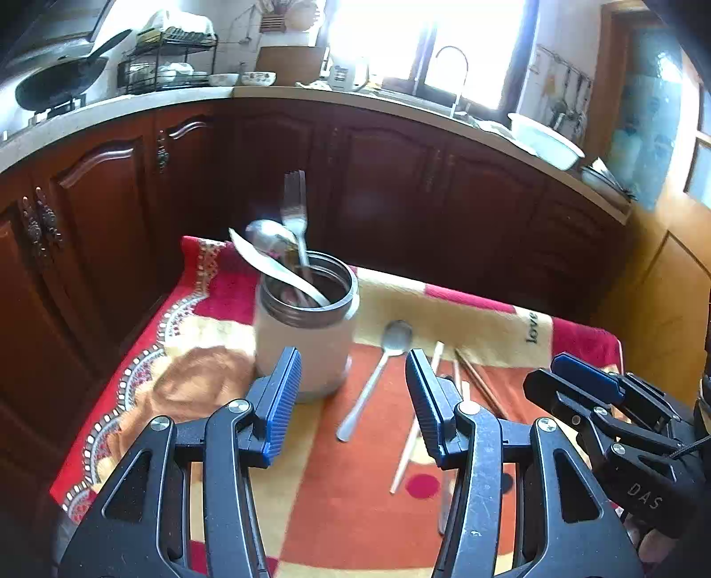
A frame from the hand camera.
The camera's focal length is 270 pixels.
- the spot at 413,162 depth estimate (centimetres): 85
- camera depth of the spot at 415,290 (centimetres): 37
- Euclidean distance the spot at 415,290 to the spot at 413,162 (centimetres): 67
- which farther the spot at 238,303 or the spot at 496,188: spot at 496,188
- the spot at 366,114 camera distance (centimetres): 78
